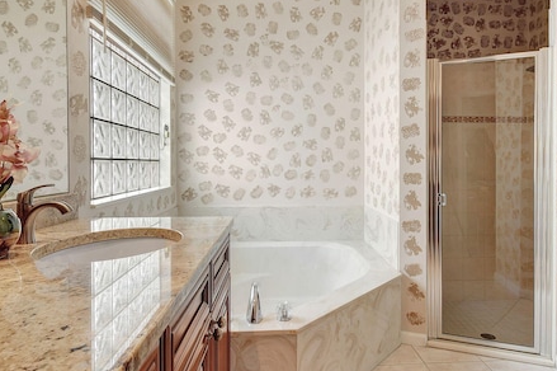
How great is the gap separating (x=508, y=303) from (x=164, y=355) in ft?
7.69

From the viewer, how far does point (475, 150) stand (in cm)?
242

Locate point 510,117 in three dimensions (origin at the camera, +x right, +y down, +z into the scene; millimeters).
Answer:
(1387, -407, 2320)

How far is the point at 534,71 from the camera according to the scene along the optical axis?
2.16 meters

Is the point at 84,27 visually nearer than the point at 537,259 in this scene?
Yes

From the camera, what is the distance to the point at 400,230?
2349mm

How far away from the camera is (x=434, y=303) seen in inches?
93.6

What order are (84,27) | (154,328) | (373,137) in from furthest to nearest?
(373,137), (84,27), (154,328)

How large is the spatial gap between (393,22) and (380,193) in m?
1.11

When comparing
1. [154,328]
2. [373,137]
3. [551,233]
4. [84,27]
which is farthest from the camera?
[373,137]

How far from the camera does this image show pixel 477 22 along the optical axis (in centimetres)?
315

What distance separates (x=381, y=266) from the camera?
8.08 feet

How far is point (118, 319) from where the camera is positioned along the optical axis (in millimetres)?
633

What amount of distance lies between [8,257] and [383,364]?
1859 millimetres

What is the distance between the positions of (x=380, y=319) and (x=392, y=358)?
0.26 metres

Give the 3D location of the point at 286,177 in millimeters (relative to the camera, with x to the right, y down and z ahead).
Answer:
(64, -71, 3129)

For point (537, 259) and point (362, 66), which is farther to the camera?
point (362, 66)

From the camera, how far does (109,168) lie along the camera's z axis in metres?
2.21

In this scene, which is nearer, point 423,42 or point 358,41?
point 423,42

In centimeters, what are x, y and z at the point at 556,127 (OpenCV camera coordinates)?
(145, -30, 202)

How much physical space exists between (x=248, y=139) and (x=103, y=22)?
1.47m

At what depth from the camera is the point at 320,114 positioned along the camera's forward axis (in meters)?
3.09

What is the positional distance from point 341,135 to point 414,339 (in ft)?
4.92
